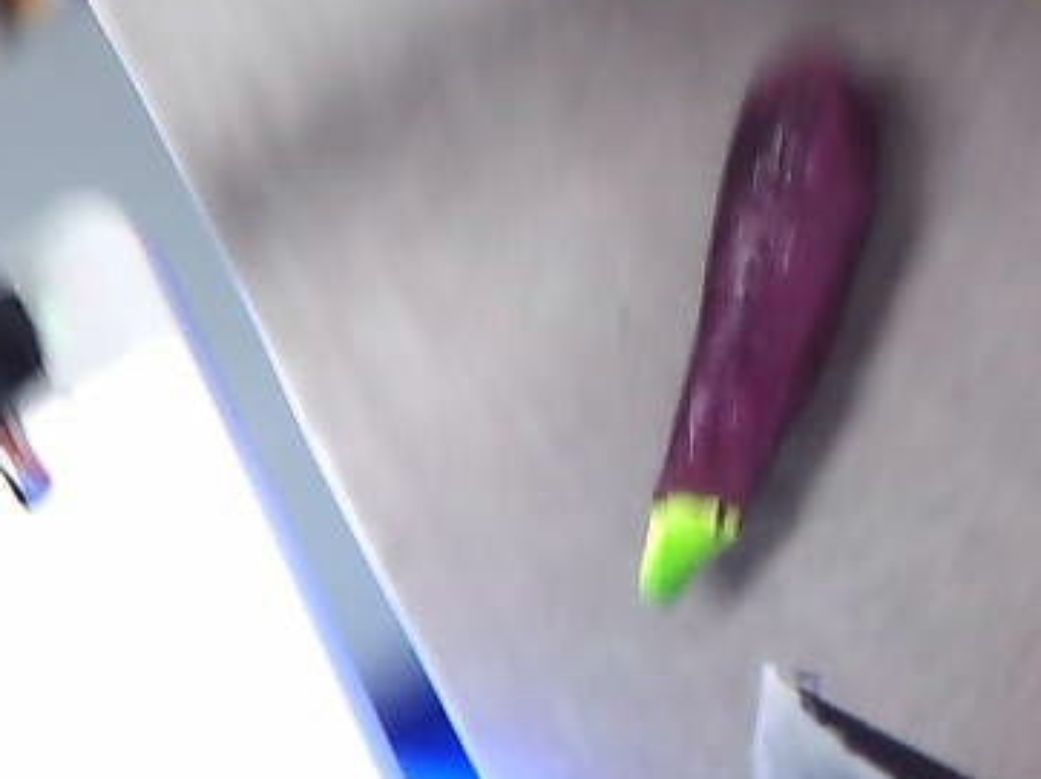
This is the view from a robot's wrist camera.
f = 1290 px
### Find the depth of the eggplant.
37 cm

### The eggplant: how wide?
4 cm

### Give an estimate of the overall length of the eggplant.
15 cm

